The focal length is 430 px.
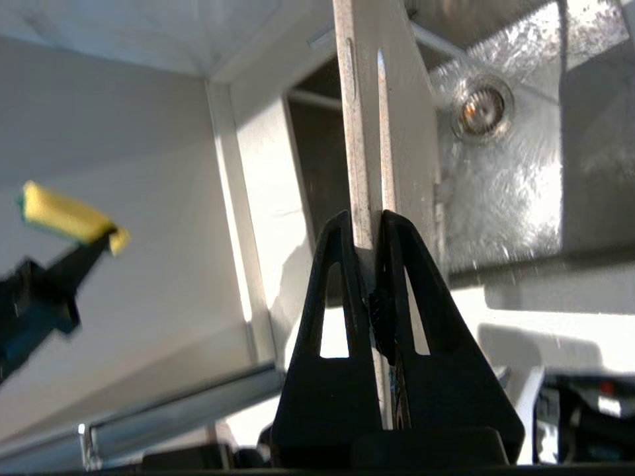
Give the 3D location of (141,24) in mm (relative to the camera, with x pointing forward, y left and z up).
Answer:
(705, 289, 351)

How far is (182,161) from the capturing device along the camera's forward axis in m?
0.823

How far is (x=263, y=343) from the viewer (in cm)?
84.4

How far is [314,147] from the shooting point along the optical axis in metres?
0.805

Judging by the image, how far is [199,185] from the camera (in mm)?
836

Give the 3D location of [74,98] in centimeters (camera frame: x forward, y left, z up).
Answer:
(71.7, 40.6, 23.3)

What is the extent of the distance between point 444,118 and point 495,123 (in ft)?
0.353

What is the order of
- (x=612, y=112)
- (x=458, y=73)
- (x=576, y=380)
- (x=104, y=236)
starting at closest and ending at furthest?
(x=104, y=236), (x=612, y=112), (x=458, y=73), (x=576, y=380)

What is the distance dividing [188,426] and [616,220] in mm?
748

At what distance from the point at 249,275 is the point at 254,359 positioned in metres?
0.167

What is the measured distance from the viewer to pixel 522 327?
479 millimetres

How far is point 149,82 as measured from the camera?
0.815 meters

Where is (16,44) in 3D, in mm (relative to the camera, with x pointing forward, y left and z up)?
(674, 473, 304)

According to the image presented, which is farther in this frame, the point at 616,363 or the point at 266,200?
the point at 266,200

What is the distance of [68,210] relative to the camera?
0.351m

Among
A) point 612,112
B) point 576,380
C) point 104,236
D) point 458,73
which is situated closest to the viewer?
point 104,236

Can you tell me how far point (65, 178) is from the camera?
684 mm

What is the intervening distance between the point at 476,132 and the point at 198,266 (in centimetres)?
56.4

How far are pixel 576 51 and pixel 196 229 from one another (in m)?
0.695

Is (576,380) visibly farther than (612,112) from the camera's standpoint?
Yes

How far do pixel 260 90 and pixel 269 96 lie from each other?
0.036 meters

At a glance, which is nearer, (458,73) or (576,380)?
(458,73)

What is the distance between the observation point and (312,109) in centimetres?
81.7
